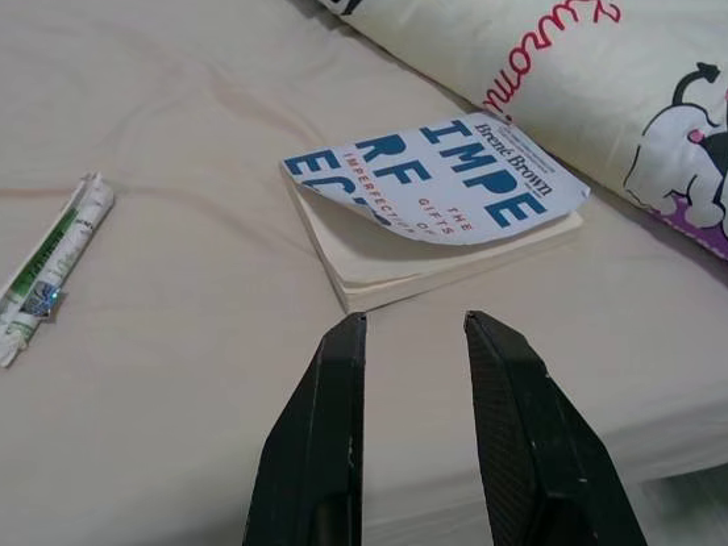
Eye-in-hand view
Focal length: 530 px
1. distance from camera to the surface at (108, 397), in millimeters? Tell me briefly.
About 320 mm from the camera.
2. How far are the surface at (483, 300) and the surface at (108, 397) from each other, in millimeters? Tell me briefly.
roughly 252 mm
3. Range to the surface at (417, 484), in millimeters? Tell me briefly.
I'd estimate 333 mm.
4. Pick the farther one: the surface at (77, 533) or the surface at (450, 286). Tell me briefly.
I think the surface at (450, 286).
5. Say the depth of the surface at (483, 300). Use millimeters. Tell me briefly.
383 mm from the camera.
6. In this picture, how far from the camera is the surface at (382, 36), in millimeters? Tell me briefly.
It's roughly 491 mm from the lens.
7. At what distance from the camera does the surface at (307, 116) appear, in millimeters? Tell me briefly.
It's roughly 457 mm from the lens.
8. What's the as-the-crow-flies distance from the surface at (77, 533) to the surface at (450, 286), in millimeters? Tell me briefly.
Straight line: 272 mm.
